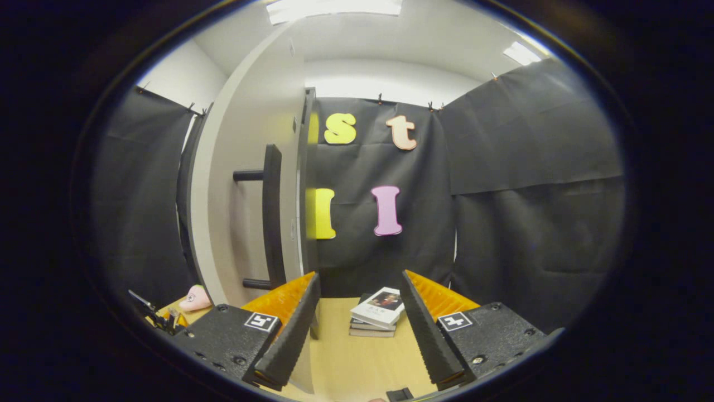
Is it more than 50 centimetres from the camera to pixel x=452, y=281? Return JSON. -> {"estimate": true}
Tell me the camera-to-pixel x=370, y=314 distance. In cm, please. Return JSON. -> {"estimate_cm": 51.6}
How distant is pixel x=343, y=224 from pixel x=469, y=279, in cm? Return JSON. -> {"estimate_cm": 80.5}
